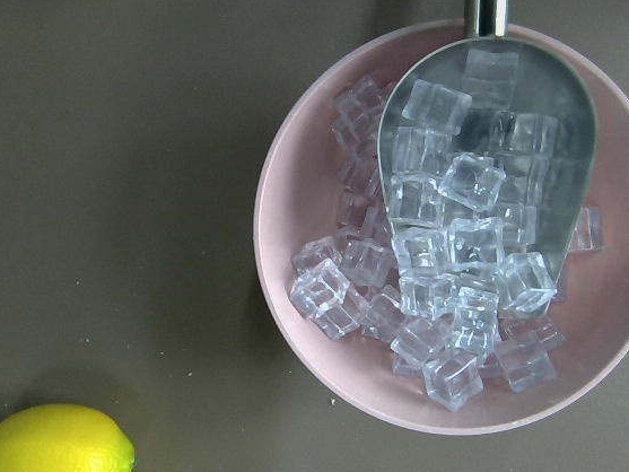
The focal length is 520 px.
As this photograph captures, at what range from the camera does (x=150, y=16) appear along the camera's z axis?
0.351 metres

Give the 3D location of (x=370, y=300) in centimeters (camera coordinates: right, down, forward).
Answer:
(3.2, 3.7, 29.8)

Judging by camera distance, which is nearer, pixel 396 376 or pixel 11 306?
pixel 396 376

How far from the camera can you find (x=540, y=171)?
25.4 centimetres

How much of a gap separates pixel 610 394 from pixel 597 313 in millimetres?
106

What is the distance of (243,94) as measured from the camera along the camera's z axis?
351 millimetres

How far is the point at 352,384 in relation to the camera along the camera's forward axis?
0.276 meters

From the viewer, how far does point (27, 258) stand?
1.190ft

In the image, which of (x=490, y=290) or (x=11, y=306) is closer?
(x=490, y=290)

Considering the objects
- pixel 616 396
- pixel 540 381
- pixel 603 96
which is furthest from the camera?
pixel 616 396

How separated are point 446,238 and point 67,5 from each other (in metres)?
0.294

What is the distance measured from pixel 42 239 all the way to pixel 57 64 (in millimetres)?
118

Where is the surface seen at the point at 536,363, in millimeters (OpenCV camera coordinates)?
(118, 67, 272)

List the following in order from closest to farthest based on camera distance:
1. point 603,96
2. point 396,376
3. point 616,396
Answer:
point 603,96
point 396,376
point 616,396

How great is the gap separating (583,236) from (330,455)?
0.715 ft

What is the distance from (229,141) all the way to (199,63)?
5.5 cm

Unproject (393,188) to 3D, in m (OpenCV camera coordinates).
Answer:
(0.040, -0.024, 0.264)

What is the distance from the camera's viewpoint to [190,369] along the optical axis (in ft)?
1.186

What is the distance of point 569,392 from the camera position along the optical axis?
25.5cm

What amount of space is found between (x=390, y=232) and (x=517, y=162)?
72mm

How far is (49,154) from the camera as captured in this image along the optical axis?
35.9 centimetres

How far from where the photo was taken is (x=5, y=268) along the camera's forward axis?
1.193 feet

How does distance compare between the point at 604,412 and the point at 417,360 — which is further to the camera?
the point at 604,412
